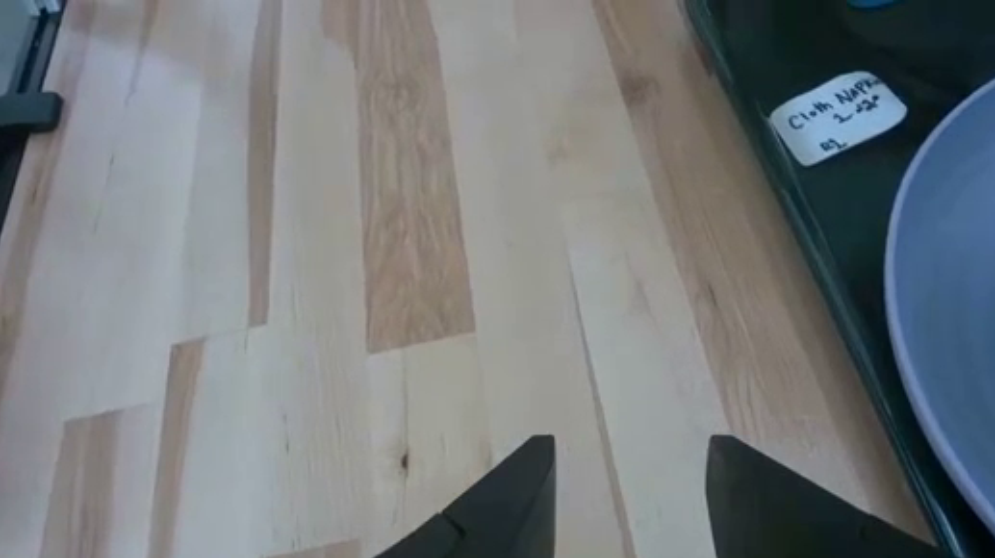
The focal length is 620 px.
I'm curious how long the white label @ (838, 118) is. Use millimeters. 55 millimeters.
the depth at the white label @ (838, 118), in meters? 0.272 meters.
